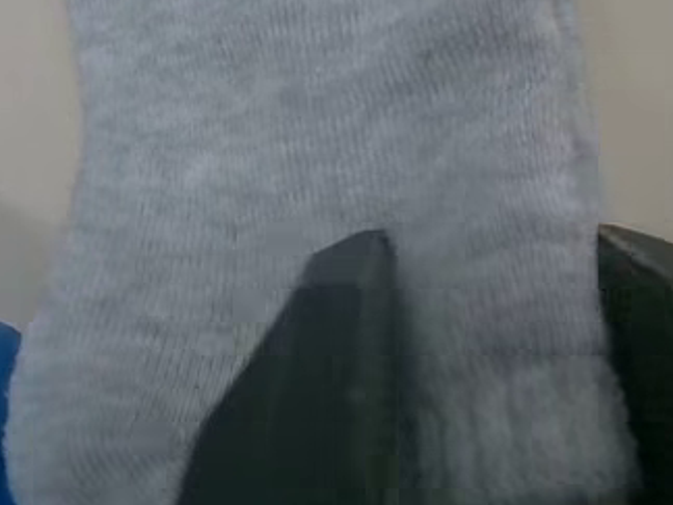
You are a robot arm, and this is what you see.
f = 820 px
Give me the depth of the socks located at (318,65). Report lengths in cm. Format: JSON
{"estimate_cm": 10.7}
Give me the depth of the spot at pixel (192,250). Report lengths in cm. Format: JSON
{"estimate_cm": 11.0}
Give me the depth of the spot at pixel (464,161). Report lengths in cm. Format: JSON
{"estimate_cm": 9.4}
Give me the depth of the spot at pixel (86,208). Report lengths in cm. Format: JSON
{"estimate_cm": 12.0}
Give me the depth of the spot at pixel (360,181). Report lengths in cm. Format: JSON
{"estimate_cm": 10.2}
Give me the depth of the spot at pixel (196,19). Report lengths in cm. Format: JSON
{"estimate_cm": 11.6}
